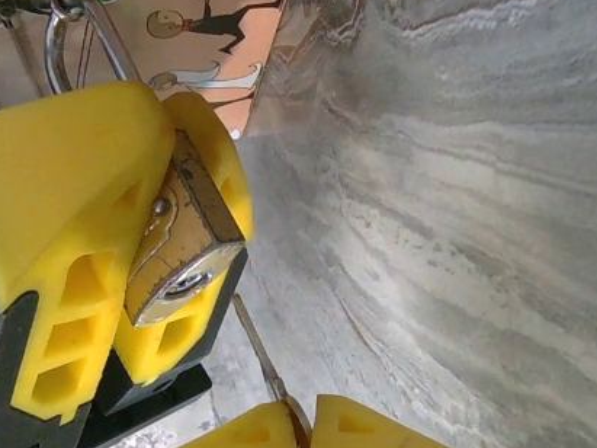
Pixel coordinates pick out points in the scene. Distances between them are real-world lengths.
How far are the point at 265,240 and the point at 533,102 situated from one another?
0.18m

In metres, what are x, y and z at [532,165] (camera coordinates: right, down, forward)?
(0.031, -0.008, 0.075)

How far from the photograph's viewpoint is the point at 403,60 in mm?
102

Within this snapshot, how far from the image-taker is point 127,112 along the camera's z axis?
0.09 metres

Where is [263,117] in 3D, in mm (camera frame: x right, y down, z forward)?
(-13, -39, 206)

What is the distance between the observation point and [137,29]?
0.14 m

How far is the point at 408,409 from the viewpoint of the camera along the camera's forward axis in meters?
0.13

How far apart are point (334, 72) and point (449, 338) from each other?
0.219 ft

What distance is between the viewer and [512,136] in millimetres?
78

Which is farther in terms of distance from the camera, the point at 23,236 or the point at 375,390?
the point at 375,390

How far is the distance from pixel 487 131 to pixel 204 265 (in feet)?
0.16

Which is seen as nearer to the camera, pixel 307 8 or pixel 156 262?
pixel 156 262

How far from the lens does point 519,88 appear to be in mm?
74

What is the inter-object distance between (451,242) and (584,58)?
4.2 centimetres

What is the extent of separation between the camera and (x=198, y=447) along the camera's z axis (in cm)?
7.6

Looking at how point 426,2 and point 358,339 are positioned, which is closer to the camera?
point 426,2

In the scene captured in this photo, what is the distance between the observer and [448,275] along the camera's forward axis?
102mm

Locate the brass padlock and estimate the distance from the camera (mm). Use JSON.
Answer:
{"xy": [185, 234], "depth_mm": 89}

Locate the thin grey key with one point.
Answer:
[260, 357]
